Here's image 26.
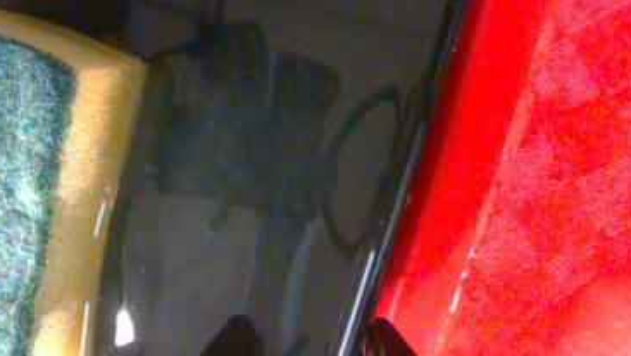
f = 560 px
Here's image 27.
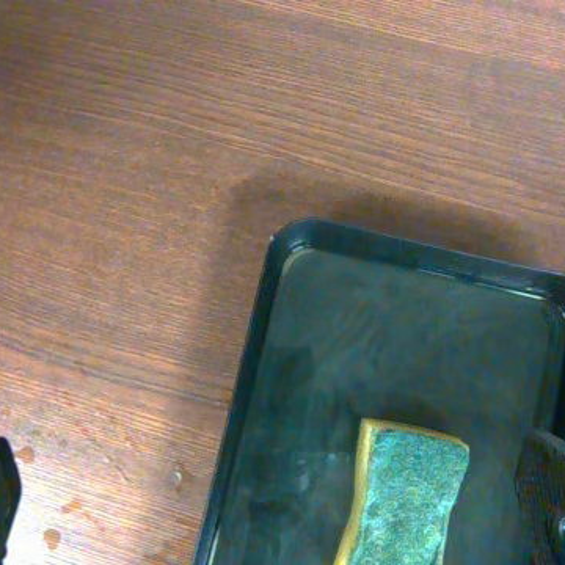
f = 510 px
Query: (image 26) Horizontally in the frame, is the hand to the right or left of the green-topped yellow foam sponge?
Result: Right
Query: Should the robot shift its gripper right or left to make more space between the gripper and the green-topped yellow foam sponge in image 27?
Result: Left
